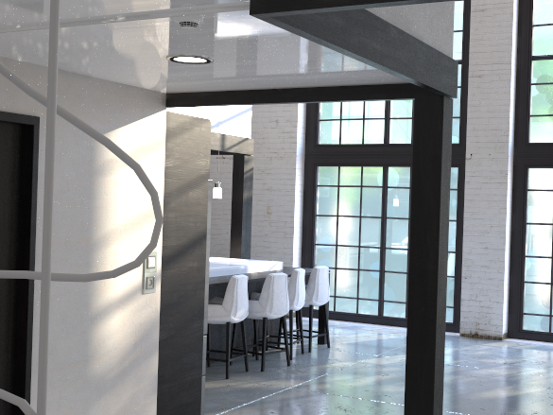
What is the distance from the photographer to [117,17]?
10.3 ft

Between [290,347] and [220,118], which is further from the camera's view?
[220,118]

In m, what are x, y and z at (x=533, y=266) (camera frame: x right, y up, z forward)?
(3.29, -0.75, 10.66)

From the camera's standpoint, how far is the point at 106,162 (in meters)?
4.80

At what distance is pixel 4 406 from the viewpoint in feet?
14.0

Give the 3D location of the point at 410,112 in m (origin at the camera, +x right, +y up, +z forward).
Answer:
(1.85, 1.31, 11.50)

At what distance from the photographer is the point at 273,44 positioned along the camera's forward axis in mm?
3555

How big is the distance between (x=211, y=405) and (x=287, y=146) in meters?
5.95

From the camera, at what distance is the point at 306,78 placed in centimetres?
447

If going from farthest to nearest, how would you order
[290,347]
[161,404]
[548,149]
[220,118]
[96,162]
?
[548,149], [220,118], [290,347], [161,404], [96,162]

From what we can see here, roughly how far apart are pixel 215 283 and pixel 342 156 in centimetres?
466

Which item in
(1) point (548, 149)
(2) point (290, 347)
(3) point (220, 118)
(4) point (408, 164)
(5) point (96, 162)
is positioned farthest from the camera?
(4) point (408, 164)

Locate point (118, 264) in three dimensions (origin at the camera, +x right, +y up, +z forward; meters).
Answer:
(-0.92, -0.33, 4.92)

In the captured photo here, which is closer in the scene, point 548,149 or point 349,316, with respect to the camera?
point 548,149

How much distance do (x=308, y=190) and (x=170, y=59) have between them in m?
8.28

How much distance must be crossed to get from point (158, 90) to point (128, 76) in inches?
21.6

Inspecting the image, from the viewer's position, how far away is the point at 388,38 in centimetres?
354

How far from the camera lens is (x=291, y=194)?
12.0m

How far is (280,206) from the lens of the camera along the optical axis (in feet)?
39.7

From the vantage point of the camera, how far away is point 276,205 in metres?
12.1

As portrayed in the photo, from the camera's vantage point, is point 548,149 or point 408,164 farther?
point 408,164

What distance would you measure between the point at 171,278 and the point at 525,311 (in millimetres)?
6543

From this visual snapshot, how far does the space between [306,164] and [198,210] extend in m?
6.55
